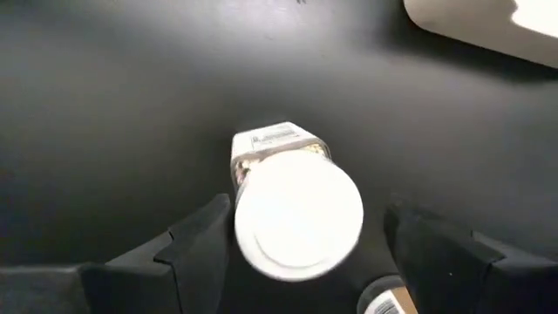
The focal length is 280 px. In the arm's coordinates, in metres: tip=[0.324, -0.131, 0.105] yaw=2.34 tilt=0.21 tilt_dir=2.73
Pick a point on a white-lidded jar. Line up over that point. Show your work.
White-lidded jar: pixel (298, 215)
Going straight down, the gripper lands at: (307, 208)
Error right in the picture ≈ -0.008 m
Error up in the picture ≈ 0.006 m (measured in the arm's xy plane; from this camera angle, the point appears below the landing spot)
Picture right, in the arm's axes = (cos(yaw), sin(yaw)) = (cos(2.34), sin(2.34)) = (-0.696, 0.718)
Picture up, in the arm's axes = (-sin(yaw), cos(yaw)) = (-0.718, -0.696)
Move = error right * picture right + error up * picture up = -0.008 * (-0.696, 0.718) + 0.006 * (-0.718, -0.696) = (0.001, -0.010) m
New position = tip + move = (0.324, -0.131) + (0.001, -0.010) = (0.325, -0.141) m
Distance to move = sqrt(0.001^2 + (-0.010)^2) = 0.010 m
Lined up to begin with (within 0.02 m)? 0.010 < 0.02, so yes
